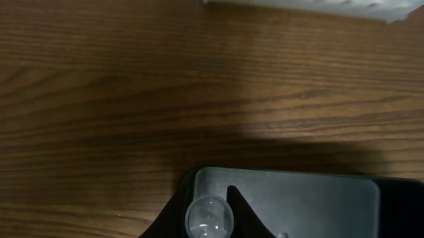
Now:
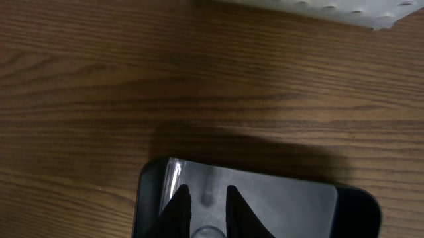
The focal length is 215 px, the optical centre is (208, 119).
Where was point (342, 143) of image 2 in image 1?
[375, 137]
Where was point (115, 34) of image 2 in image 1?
[127, 42]
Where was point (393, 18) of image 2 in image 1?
[408, 9]
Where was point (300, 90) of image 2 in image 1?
[326, 86]
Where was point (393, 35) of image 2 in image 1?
[408, 26]
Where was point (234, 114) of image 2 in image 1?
[262, 117]
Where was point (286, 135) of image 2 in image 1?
[318, 134]
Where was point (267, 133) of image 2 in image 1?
[299, 134]
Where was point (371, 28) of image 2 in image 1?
[387, 21]
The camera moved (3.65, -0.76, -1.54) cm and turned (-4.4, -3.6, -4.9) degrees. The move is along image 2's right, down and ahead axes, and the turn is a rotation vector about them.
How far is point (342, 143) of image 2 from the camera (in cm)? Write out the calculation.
Same point in image 1: (375, 137)
Lens distortion: small
Without the rotation = (375, 137) rotated by (4.4, 3.6, 4.9) degrees = (395, 136)
Parallax in x = 395 − 342 = 53 px
Pixels from centre = 395 − 208 = 187 px
Depth = (focal length × move right − pixels from centre × move ahead) / parallax = (215 × 3.65 − 187 × (-1.54)) / 53 = (784.75 − (-287.98)) / 53 = 1072.73 / 53 = 20.2 cm
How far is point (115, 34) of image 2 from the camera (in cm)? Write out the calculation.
Same point in image 1: (127, 42)
Lens distortion: small
Without the rotation = (127, 42) rotated by (4.4, 3.6, 4.9) degrees = (147, 18)
Parallax in x = 147 − 115 = 32 px
Pixels from centre = 147 − 208 = -61 px
Depth = (focal length × move right − pixels from centre × move ahead) / parallax = (215 × 3.65 − (-61) × (-1.54)) / 32 = (784.75 − 93.94) / 32 = 690.81 / 32 = 21.6 cm
